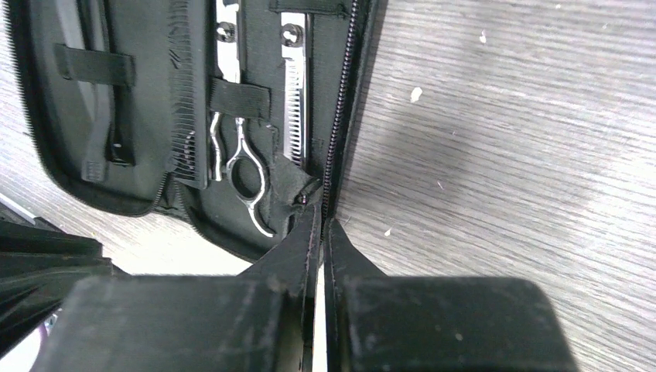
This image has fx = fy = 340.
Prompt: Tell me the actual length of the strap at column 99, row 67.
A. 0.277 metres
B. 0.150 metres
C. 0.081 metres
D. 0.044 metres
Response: D.

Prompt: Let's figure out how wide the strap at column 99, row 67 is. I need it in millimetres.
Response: 17 millimetres

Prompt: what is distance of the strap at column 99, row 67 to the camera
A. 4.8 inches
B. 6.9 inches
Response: B.

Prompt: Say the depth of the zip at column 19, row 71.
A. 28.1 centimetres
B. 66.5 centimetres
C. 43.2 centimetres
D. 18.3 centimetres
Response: D.

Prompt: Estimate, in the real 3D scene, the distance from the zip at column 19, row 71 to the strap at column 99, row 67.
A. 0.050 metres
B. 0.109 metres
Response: A.

